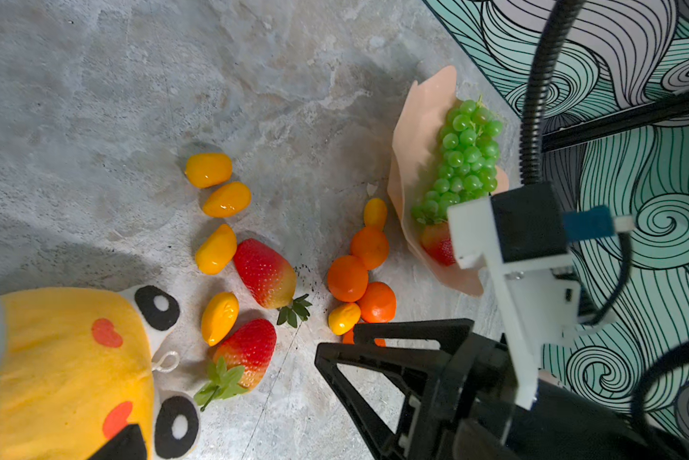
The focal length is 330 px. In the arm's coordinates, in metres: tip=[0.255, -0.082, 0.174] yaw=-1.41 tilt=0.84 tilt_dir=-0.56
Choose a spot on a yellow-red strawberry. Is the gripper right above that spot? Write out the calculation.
Yellow-red strawberry: pixel (242, 356)
Where the gripper would land: (167, 363)
Error right in the picture ≈ 0.052 m
Error up in the picture ≈ -0.001 m
Picture right, in the arm's axes = (cos(yaw), sin(yaw)) = (cos(-1.41), sin(-1.41)) = (0.160, -0.987)
Picture up, in the arm's axes = (-sin(yaw), cos(yaw)) = (0.987, 0.160)
Move = error right × picture right + error up × picture up = 0.052 × (0.160, -0.987) + (-0.001) × (0.987, 0.160) = (0.007, -0.051) m
Goal = tip + move = (0.255, -0.082) + (0.007, -0.051) = (0.262, -0.133) m
Distance to move = √(0.007² + (-0.051)²) = 0.051 m
Lined up (within 0.02 m)? 0.051 ≥ 0.02, so no
